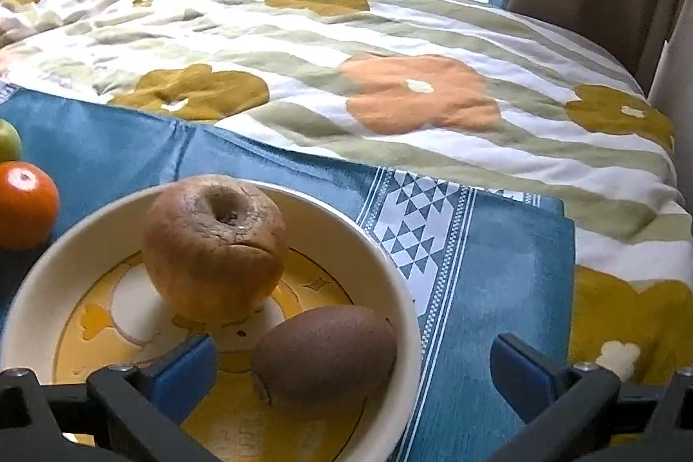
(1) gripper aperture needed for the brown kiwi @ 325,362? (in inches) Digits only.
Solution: 2.5
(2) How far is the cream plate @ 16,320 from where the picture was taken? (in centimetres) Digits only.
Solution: 19.1
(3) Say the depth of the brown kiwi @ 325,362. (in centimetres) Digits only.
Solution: 19.1
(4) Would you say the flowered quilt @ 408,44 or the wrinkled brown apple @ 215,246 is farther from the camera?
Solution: flowered quilt
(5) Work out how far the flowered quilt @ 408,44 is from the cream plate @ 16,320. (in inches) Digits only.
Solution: 34.2
